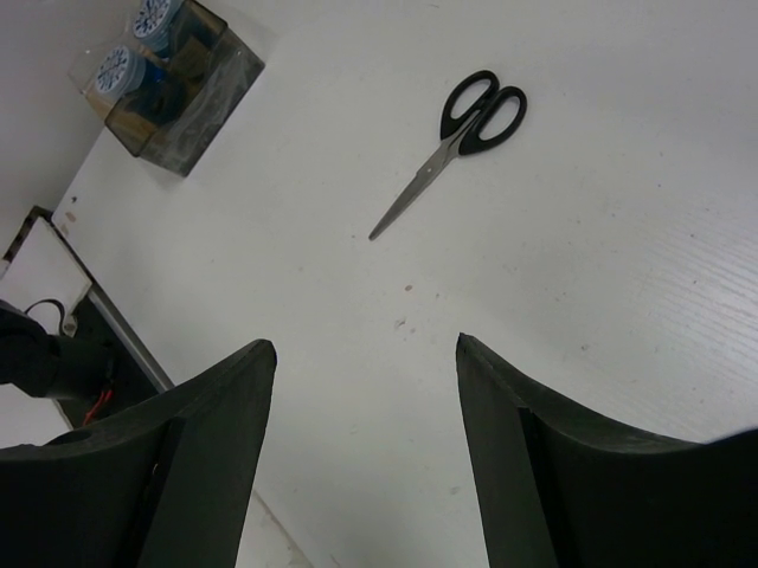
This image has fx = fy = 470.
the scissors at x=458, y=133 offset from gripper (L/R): 0.066 m right.
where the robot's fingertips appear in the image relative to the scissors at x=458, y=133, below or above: Below.
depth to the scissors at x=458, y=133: 0.359 m.
